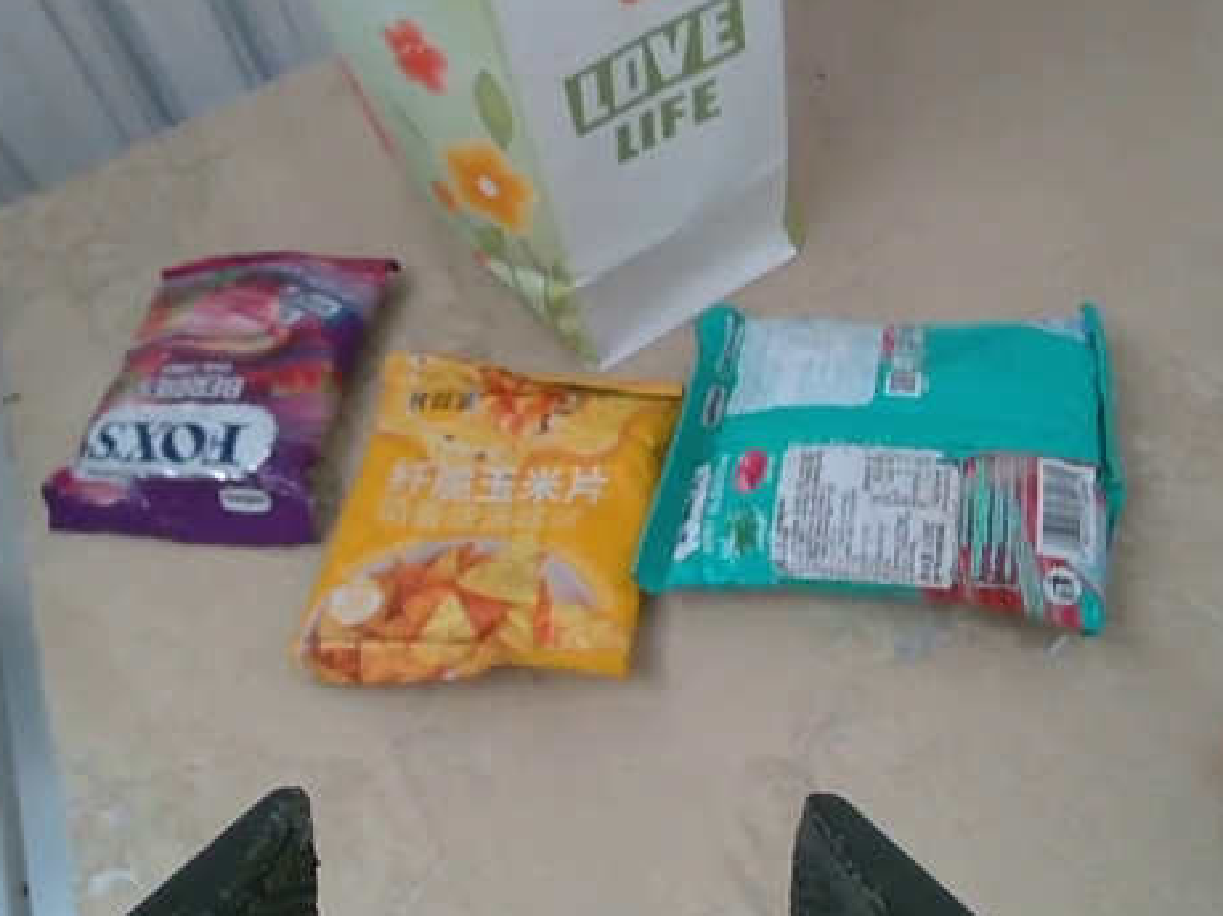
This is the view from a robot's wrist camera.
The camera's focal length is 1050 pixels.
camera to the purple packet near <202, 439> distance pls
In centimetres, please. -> ~44.6 centimetres
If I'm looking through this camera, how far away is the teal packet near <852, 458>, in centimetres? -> ~36.0 centimetres
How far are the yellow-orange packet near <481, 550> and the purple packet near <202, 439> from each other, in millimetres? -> ~140 millimetres
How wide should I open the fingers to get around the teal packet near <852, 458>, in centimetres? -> ~15.1 centimetres
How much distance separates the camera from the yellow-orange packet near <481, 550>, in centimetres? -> ~39.4 centimetres
